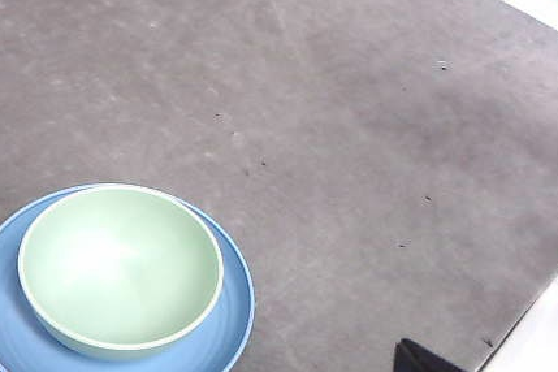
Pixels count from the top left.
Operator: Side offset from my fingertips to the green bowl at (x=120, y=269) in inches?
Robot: 2.2 in to the left, roughly.
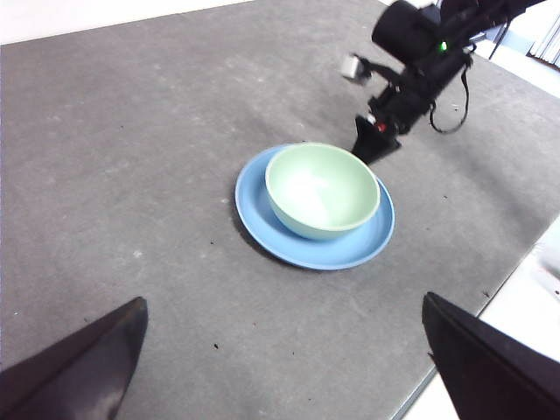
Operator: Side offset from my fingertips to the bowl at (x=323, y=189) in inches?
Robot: 1.9 in to the right, roughly.
